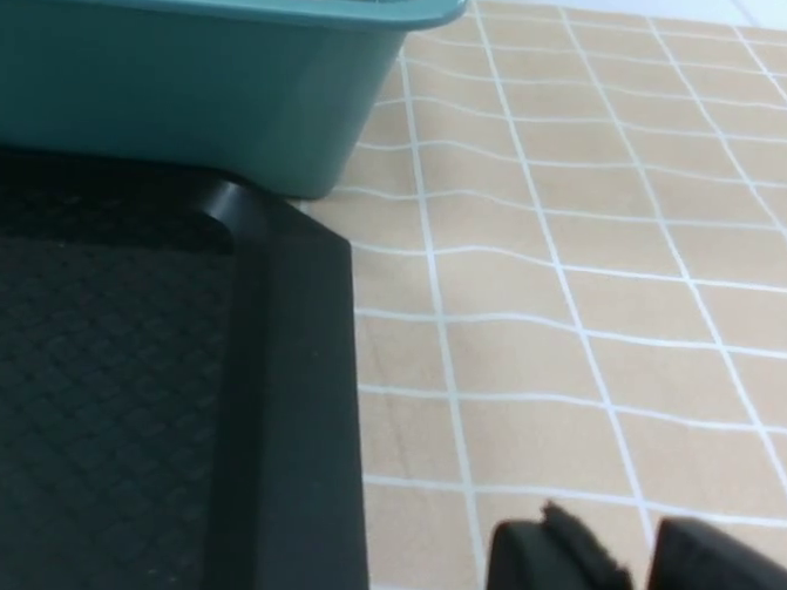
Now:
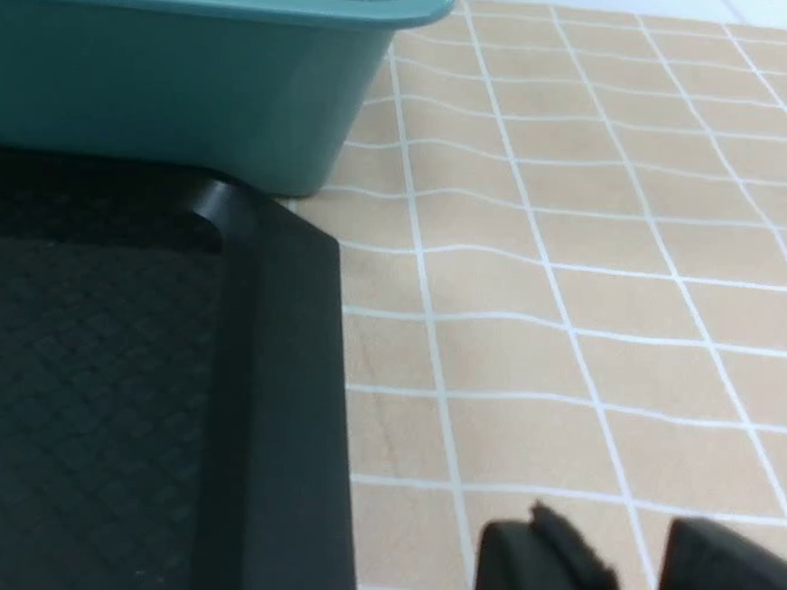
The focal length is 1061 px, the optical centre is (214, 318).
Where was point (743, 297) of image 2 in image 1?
[754, 299]
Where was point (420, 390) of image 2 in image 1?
[431, 391]
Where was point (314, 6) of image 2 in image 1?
[325, 7]
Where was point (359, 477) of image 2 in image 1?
[371, 478]
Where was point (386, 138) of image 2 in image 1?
[397, 140]
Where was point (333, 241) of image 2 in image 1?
[346, 243]
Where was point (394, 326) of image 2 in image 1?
[405, 328]
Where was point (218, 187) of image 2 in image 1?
[229, 188]
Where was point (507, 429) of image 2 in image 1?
[518, 431]
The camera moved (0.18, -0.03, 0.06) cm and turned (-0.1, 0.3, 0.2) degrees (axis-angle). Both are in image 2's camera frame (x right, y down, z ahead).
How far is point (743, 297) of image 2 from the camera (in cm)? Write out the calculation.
Match in image 1: (754, 299)
Lens distortion: small
With the camera's turn undone = (754, 299) rotated by (0.1, -0.3, -0.2) degrees = (747, 295)
Shift in x = 747 - 743 = 4 px, too small to triangulate
Depth ≈ 40.0 cm
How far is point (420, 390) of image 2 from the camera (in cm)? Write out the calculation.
Match in image 1: (431, 391)
Lens distortion: small
With the camera's turn undone = (431, 391) rotated by (0.1, -0.3, -0.2) degrees = (425, 388)
Shift in x = 425 - 420 = 5 px, too small to triangulate
Depth ≈ 34.8 cm
